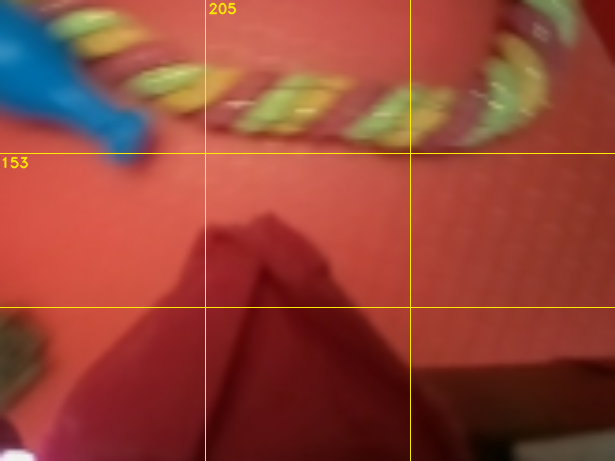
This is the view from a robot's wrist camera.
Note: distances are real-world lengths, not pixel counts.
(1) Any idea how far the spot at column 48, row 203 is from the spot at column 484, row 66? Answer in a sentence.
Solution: The 3D distance between the spot at column 48, row 203 and the spot at column 484, row 66 comes to 141 millimetres.
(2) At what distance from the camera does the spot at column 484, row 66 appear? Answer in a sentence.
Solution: The depth of the spot at column 484, row 66 is 174 millimetres.
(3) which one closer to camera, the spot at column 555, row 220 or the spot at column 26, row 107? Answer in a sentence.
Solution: Comparing how far the spot at column 555, row 220 and the spot at column 26, row 107 are from the camera, the nearer is the spot at column 26, row 107.
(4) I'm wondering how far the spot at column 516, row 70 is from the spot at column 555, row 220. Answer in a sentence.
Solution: The distance from the spot at column 555, row 220 to the spot at column 516, row 70 is 48 millimetres.
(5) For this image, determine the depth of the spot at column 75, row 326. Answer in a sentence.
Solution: From the viewpoint of this photo, the spot at column 75, row 326 is 174 millimetres away.
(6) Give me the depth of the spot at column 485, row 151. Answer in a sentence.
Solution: From the lens, the spot at column 485, row 151 is about 178 millimetres away.
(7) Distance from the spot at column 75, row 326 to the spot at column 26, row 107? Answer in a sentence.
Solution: Between the spot at column 26, row 107 and the spot at column 75, row 326, the distance is 73 millimetres.
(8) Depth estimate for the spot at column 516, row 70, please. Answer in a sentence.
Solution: Seen from the camera, the spot at column 516, row 70 lies at a depth of 164 millimetres.
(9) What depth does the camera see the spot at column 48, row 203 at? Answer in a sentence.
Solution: The distance from the camera to the spot at column 48, row 203 is 170 millimetres.
